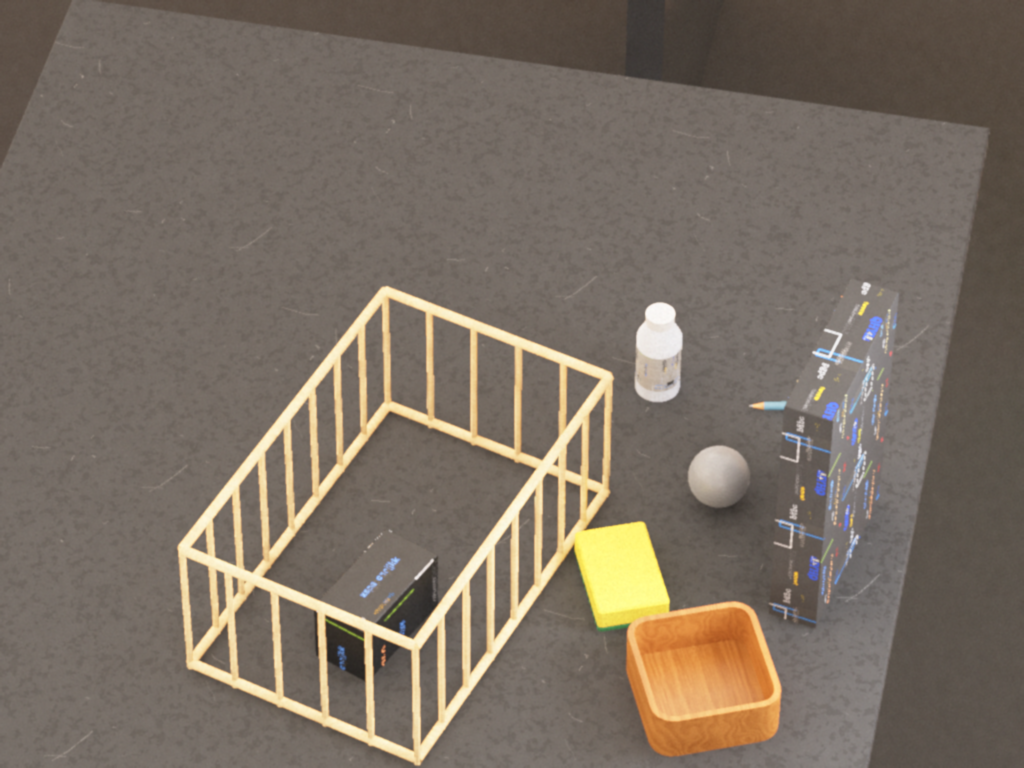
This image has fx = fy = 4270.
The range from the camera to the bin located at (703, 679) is 14 ft.
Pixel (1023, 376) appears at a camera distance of 19 ft.
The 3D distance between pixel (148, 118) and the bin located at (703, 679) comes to 3 ft.
